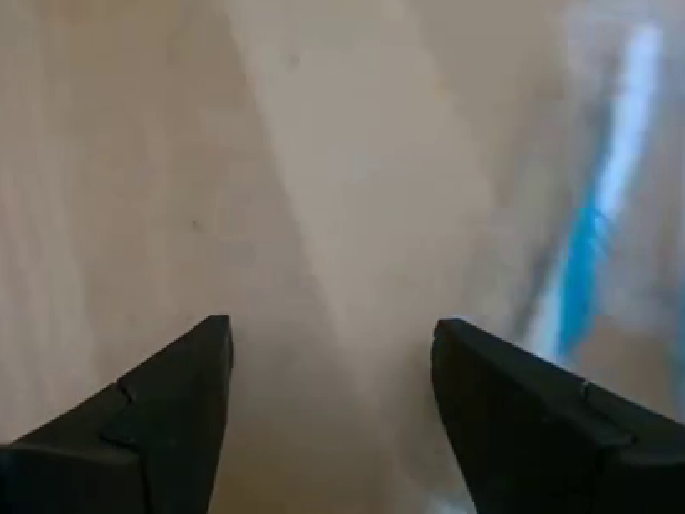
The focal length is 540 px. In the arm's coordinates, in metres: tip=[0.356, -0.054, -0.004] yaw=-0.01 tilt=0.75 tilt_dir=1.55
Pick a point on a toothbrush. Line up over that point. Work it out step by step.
Toothbrush: pixel (561, 318)
Going straight down, the gripper lands at: (327, 336)
Offset right in the picture ~ 0.047 m
Offset up in the picture ~ 0.003 m
Picture right, in the arm's axes = (cos(yaw), sin(yaw)) = (cos(-0.01), sin(-0.01)) = (1.000, -0.010)
Picture up, in the arm's axes = (-sin(yaw), cos(yaw)) = (0.010, 1.000)
Move = offset right * picture right + offset up * picture up = 0.047 * (1.000, -0.010) + 0.003 * (0.010, 1.000) = (0.047, 0.003) m
Goal = tip + move = (0.356, -0.054) + (0.047, 0.003) = (0.403, -0.051) m
Distance to move = sqrt(0.047**2 + 0.003**2) = 0.047 m
Lined up before the move (within 0.02 m)? 0.047 >= 0.02, so no
